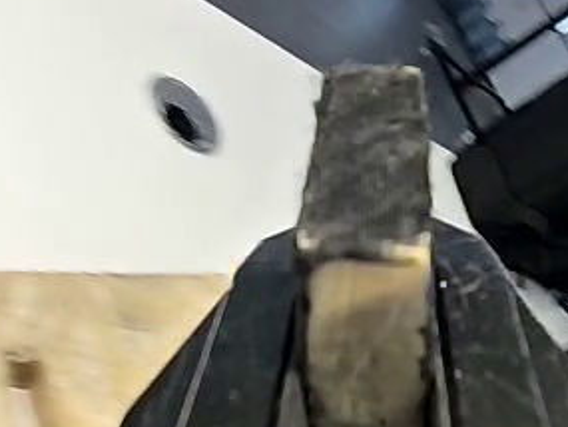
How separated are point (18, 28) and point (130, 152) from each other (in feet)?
0.260

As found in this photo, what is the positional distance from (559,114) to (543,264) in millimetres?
206

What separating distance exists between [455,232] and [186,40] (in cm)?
40.1

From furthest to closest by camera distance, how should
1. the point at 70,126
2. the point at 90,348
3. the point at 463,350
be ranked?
the point at 70,126, the point at 90,348, the point at 463,350

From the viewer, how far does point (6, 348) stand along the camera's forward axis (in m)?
0.217

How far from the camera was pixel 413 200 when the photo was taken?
6.1cm

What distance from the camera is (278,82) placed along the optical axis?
1.743 feet

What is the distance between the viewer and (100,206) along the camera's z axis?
12.35 inches

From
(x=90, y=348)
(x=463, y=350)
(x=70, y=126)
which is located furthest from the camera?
(x=70, y=126)

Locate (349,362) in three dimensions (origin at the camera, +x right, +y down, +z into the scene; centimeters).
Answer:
(0.7, 1.6, 6.4)

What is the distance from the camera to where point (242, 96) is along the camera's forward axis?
18.60 inches

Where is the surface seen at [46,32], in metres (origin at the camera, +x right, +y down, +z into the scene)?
(-0.122, -0.096, 0.346)

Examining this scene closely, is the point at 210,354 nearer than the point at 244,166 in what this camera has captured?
Yes

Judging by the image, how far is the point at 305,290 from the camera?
61 mm

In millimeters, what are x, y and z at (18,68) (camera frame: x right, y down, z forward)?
(-126, -70, 321)

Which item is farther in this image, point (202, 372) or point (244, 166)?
point (244, 166)

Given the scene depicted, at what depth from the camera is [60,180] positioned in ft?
0.996

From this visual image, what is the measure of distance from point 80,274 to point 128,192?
0.288 feet

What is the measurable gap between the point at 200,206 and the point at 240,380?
0.311 m

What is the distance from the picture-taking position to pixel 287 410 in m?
0.063

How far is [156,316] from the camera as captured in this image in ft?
0.881

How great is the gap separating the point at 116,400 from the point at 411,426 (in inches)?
7.42
